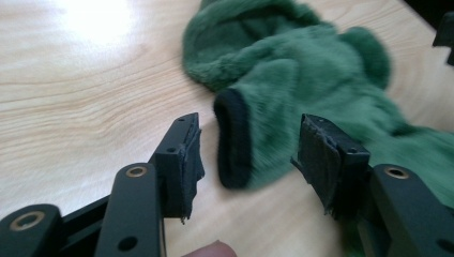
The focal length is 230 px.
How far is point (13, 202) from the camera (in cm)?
9.9
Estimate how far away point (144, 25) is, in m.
0.172
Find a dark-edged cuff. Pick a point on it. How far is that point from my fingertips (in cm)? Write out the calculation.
Where the fingertips would meet: at (247, 132), depth ~ 11.2 cm
Dark-edged cuff: at (232, 140), depth ~ 12.5 cm
Forward = object depth - fingertip depth = 12.5 - 11.2 = 1.3 cm
Right of the fingertips ~ -0.7 cm
Down from the fingertips ~ 0.5 cm
Distance = sqrt(forward**2 + right**2 + down**2) = sqrt(1.3**2 + (-0.7)**2 + 0.5**2) = 1.6 cm
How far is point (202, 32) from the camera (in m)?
0.168
